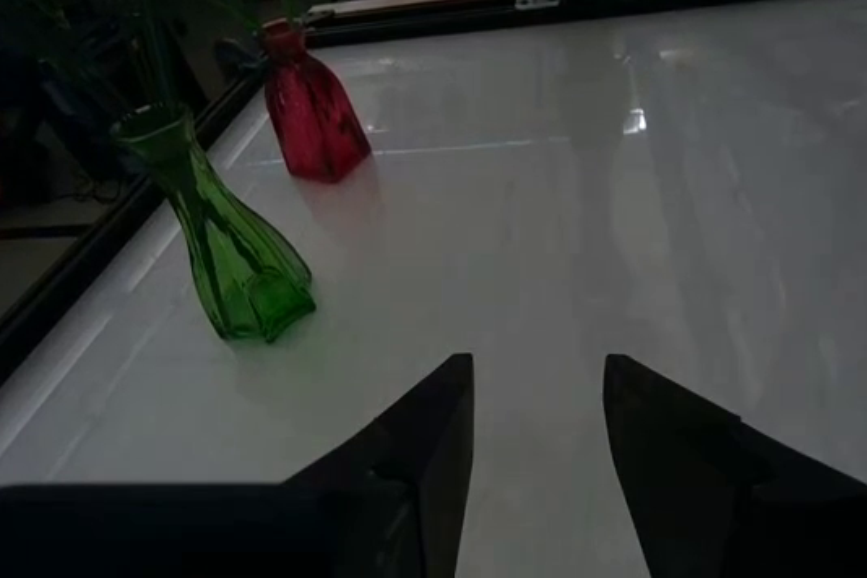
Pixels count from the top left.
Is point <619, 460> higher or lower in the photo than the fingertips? lower
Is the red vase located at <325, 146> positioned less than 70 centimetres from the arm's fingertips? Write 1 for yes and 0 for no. 1
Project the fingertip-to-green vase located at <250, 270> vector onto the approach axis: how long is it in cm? 17.7 centimetres
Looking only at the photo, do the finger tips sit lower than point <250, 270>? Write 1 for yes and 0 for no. 1
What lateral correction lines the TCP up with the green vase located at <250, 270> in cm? left by 14.6 centimetres
